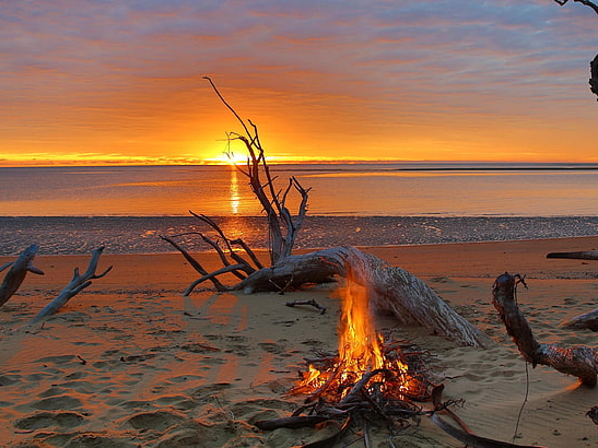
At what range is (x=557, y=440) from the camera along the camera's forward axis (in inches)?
128

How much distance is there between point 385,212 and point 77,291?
1963 centimetres

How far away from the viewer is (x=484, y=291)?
27.4 feet

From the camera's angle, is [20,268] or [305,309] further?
[305,309]

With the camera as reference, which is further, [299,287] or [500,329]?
[299,287]

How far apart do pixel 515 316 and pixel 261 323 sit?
393cm

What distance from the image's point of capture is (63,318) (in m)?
6.58

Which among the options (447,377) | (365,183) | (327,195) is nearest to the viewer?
(447,377)

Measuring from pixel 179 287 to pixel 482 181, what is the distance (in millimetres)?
56330

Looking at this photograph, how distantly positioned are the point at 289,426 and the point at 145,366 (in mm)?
1917

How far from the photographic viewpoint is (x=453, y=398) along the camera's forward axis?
3976 millimetres

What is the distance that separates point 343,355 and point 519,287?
513 cm

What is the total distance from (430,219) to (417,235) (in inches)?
189

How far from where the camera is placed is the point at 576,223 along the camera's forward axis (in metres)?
20.5

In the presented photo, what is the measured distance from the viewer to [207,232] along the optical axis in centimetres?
1862

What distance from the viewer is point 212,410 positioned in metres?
3.85

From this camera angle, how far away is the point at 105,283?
10.0m

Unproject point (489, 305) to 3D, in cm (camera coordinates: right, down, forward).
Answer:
(254, 109, 738)

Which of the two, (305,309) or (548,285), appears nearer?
(305,309)

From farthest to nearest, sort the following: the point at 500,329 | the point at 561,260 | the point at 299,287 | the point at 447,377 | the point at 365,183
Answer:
1. the point at 365,183
2. the point at 561,260
3. the point at 299,287
4. the point at 500,329
5. the point at 447,377

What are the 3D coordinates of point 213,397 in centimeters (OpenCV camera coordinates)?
(-62, 126, 410)

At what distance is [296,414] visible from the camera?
354 cm

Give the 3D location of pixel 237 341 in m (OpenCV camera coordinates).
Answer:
(-0.63, 1.22, 5.81)
